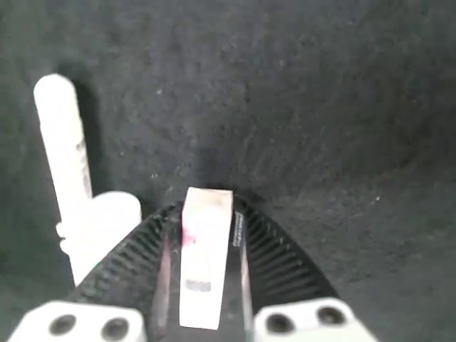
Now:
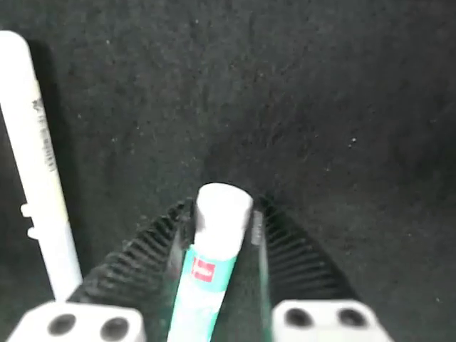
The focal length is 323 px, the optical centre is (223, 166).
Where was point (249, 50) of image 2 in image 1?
[300, 112]
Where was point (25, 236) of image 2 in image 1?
[59, 251]
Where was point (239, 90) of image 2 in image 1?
[284, 145]
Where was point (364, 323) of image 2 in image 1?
on the gripper
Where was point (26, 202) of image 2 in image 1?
[60, 221]
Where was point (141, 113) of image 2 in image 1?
[186, 157]
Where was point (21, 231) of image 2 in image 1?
[56, 246]
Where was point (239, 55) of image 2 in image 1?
[290, 115]
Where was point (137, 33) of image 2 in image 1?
[192, 87]
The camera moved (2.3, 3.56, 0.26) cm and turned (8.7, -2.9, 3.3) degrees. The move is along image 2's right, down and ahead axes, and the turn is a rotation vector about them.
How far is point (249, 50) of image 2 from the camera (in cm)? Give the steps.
In image 1: (300, 112)
Lens distortion: small
Corrected for the turn = (300, 112) rotated by (-8.7, 2.9, -3.3) degrees = (314, 156)
Disparity in y = 156 − 50 = 106 px
Pixels from centre = 156 − 166 = -10 px
Depth = (focal length × move down − pixels from centre × move ahead) ÷ disparity = (323 × 3.56 − (-10) × 0.26) ÷ 106 = (1149.88 − (-2.6)) ÷ 106 = 1152.48 ÷ 106 = 10.9 cm
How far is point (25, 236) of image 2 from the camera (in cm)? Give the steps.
In image 1: (59, 251)
Lens distortion: small
Corrected for the turn = (59, 251) rotated by (-8.7, 2.9, -3.3) degrees = (77, 313)
Disparity in y = 313 − 236 = 77 px
Pixels from centre = 313 − 166 = 147 px
Depth = (focal length × move down − pixels from centre × move ahead) ÷ disparity = (323 × 3.56 − 147 × 0.26) ÷ 77 = (1149.88 − 38.22) ÷ 77 = 1111.66 ÷ 77 = 14.4 cm
